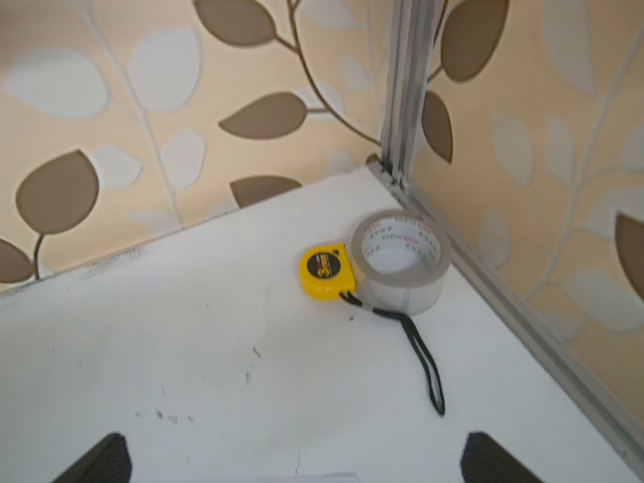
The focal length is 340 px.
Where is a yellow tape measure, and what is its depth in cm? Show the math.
Position in the image: (323, 270)
Edge pixels: (319, 246), (331, 299)
Size in pixels = √((331 - 319)² + (299 - 246)²) = 54 px
Actual size ≈ 5.3 cm
Distance from the camera = focal length · actual size / size in pixels = 340 · 5.3 / 54 = 33.4 cm
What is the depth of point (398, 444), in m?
0.266
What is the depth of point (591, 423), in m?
0.268
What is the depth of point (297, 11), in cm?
38.7
